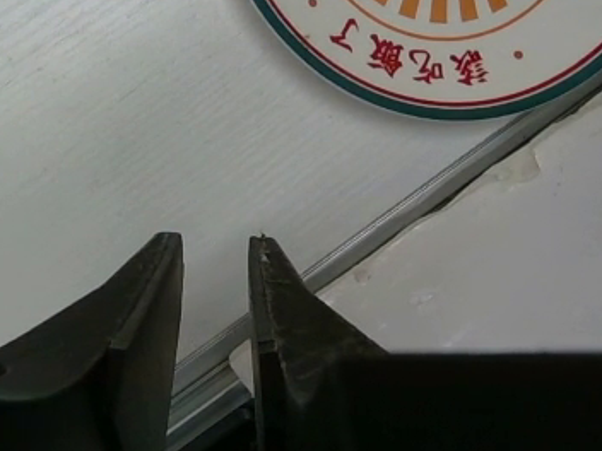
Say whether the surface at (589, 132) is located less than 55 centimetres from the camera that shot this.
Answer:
Yes.
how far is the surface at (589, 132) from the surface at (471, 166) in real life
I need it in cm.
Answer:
4.9 centimetres.
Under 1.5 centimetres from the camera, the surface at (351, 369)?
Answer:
No.
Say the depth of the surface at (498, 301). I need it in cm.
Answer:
27.8 centimetres.
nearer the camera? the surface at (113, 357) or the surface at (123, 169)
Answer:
The surface at (113, 357).
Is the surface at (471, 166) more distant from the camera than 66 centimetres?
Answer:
No.
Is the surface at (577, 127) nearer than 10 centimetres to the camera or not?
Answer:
No.
